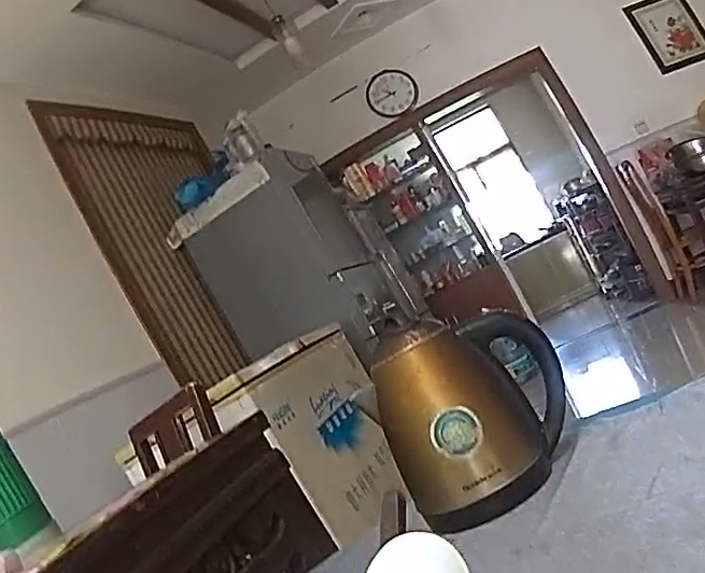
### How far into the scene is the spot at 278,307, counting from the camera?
3.17 meters

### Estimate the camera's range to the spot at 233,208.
3.18 meters

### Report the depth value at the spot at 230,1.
3.40 meters

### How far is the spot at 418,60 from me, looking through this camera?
4.62 meters

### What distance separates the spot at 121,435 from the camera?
2.24 meters

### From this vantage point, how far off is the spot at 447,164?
4.75 meters

